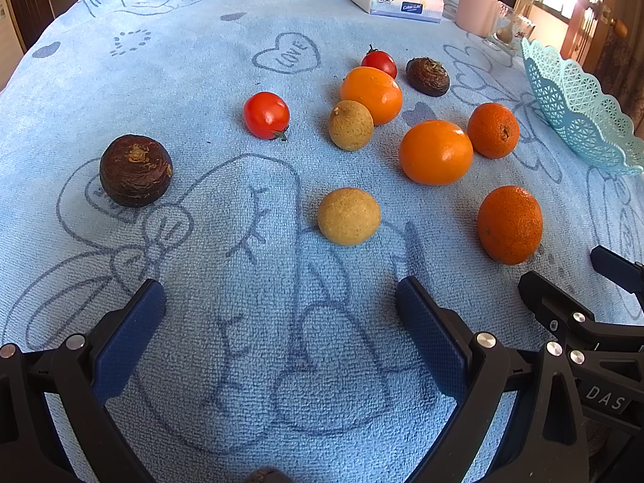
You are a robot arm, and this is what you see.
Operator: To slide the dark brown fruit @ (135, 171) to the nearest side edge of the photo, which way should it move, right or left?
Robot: Left
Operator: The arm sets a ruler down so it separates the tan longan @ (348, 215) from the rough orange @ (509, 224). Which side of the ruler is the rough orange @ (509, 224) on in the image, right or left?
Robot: Right
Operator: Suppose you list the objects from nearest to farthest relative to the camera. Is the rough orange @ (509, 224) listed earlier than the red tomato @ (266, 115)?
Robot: Yes
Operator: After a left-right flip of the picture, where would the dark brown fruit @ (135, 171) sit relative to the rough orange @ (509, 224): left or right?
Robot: Right
